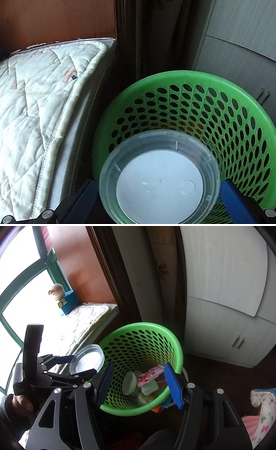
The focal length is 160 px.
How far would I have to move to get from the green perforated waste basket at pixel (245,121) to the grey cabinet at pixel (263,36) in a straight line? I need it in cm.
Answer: Approx. 35.6 centimeters.
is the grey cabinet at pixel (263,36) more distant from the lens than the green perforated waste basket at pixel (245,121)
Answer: Yes.
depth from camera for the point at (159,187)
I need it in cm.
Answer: Approx. 10.9 centimeters.
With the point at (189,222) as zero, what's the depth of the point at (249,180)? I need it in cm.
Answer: Approx. 11.3 centimeters.
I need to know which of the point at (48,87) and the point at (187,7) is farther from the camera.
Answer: The point at (187,7).
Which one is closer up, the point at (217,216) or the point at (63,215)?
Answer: The point at (63,215).
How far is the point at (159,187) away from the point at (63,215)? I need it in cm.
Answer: Approx. 7.2 centimeters.
